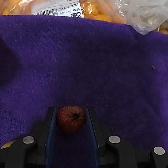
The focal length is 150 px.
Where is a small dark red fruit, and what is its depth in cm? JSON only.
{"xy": [72, 118], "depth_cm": 11.1}
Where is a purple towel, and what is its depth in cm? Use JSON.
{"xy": [68, 65], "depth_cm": 15.7}
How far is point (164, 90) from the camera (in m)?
0.171
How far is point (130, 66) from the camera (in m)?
0.175
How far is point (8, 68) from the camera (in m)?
0.141
